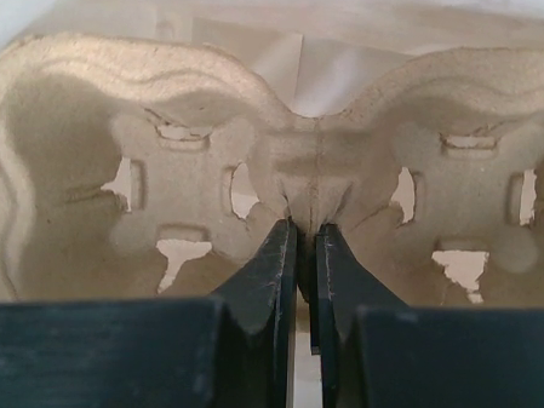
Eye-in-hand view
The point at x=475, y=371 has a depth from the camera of 1.2 inches.
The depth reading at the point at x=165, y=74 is 5.4 inches.
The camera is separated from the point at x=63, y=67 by 5.5 inches.
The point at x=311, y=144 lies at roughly 5.3 inches from the camera.
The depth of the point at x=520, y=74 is 4.9 inches.
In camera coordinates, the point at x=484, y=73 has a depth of 4.9 inches.
